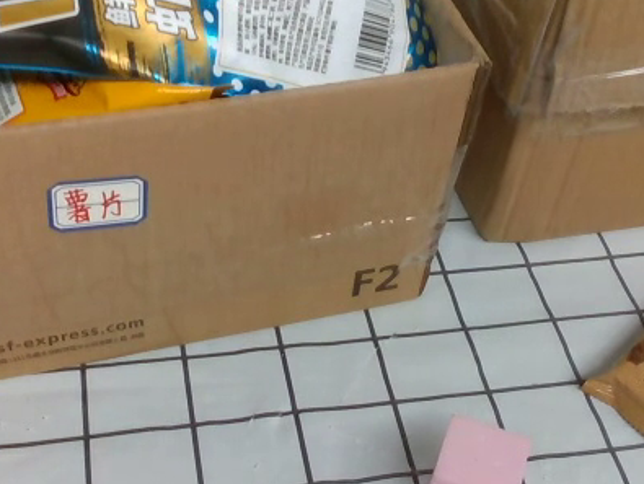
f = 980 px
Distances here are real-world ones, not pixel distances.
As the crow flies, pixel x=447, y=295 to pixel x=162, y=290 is 16 cm.
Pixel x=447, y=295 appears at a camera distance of 51 cm.
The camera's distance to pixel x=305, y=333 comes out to 49 cm.
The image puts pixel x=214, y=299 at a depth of 45 cm.
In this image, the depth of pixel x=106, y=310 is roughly 44 cm.
